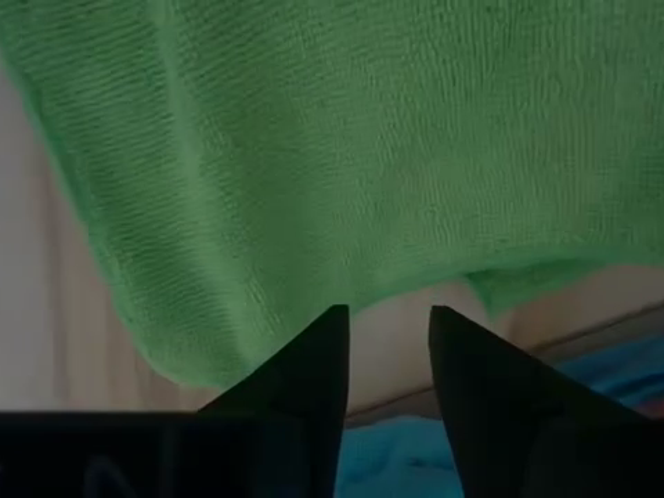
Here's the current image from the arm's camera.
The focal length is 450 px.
How far is the green towel at pixel x=321, y=152 from my fingertips? Report lengths in mm. Roughly is fine. about 55mm
